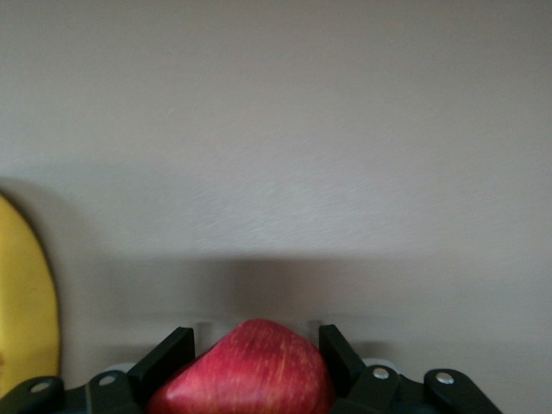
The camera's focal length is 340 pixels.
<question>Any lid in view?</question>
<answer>Nope.</answer>
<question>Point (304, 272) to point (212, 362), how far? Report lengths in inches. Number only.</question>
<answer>2.8</answer>
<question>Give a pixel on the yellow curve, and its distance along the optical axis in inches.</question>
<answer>(26, 302), 5.6 in</answer>
